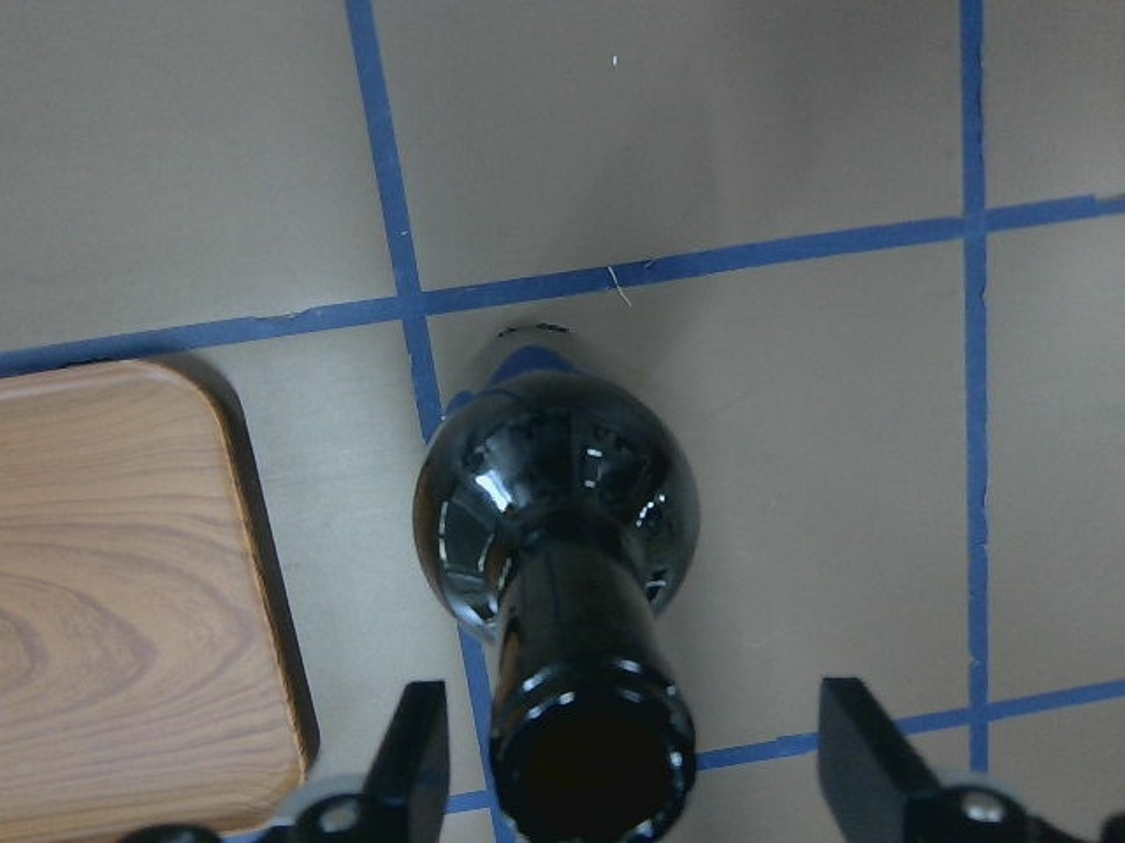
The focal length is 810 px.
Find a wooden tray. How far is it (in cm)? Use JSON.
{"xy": [150, 712], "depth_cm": 37.0}
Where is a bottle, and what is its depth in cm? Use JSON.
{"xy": [556, 508], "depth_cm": 17.4}
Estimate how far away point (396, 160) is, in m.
0.324
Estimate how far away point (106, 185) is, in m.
0.318
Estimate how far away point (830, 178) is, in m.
0.338
